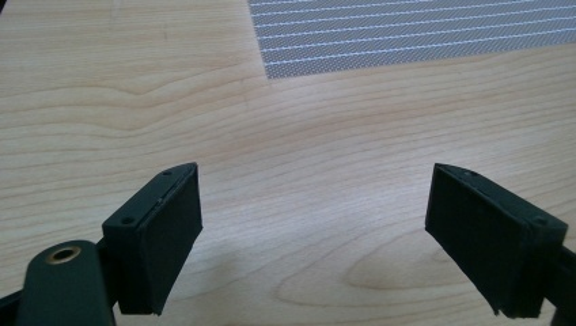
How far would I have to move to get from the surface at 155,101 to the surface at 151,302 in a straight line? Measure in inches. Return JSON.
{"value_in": 4.9}
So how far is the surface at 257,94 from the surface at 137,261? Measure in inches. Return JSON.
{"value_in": 4.8}
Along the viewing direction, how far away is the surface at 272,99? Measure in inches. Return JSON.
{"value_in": 6.6}
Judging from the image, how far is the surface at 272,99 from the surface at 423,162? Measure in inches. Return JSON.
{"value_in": 3.4}
